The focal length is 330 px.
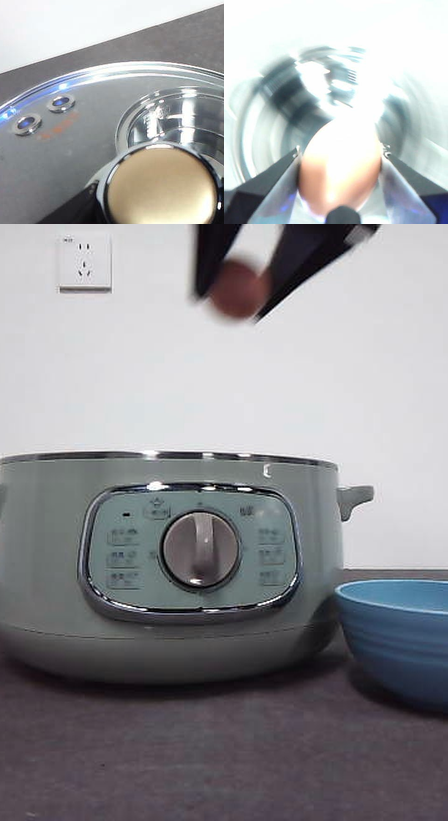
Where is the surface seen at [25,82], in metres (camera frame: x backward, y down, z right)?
(-0.854, -0.072, -0.206)

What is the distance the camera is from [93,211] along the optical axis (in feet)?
0.36

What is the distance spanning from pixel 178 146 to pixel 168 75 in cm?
17.0

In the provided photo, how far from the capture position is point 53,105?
255 mm

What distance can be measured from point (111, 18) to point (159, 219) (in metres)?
0.87

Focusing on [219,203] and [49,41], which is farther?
[49,41]

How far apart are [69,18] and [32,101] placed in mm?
664

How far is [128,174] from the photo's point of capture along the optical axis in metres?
0.11

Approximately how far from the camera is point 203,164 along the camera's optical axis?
4.26 inches

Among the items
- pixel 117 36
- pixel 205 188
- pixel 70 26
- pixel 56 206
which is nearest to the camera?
pixel 205 188

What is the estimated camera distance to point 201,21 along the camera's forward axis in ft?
3.23

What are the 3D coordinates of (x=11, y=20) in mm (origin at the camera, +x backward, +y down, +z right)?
(-812, -208, -224)

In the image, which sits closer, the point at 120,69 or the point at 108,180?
the point at 108,180

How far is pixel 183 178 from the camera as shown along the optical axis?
0.346 ft

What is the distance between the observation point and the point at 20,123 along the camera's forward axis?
0.24m

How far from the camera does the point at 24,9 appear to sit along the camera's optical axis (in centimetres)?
81.0

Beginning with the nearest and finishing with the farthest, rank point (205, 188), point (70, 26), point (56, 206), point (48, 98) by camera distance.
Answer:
point (205, 188), point (56, 206), point (48, 98), point (70, 26)

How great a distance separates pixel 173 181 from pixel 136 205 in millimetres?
14

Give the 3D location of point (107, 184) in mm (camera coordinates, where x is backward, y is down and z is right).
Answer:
(-108, 24, -1)

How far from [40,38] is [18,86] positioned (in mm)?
134

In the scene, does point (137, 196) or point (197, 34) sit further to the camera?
point (197, 34)

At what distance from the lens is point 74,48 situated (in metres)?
0.93

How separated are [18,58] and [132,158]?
2.678 feet
